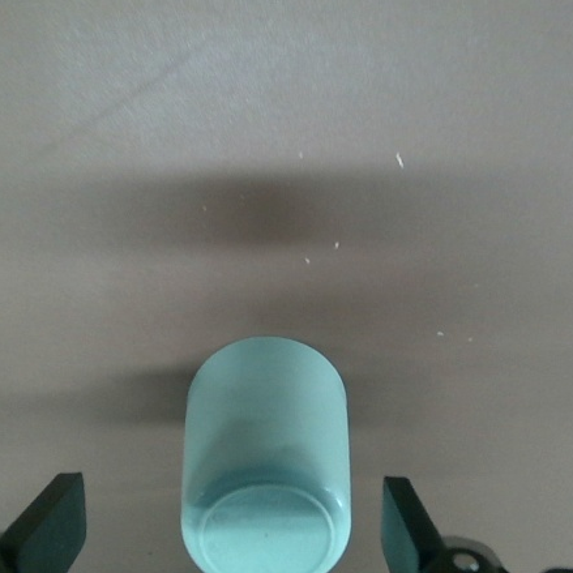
does the gripper's pointing line pass within 4 cm of the light blue cup

yep

